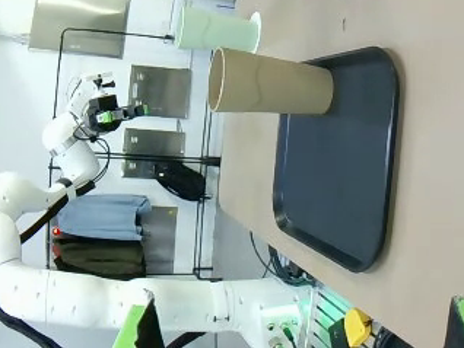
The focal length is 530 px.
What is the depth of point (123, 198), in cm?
428.4
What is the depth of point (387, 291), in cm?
56.5
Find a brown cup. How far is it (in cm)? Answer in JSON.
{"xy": [247, 80], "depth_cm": 65.0}
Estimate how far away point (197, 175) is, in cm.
436.9
